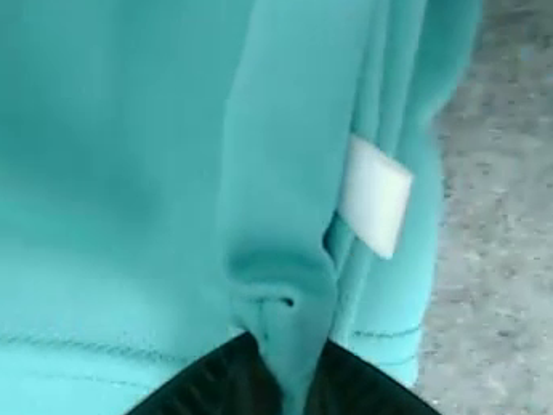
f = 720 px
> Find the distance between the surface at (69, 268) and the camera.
5.8 inches
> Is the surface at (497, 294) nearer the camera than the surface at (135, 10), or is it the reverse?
The surface at (135, 10)
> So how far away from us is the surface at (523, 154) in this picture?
6.1 inches
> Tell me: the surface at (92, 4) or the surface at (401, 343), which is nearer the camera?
The surface at (92, 4)
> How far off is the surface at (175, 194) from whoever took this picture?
5.7 inches
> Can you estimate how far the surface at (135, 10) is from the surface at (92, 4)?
0.3 inches
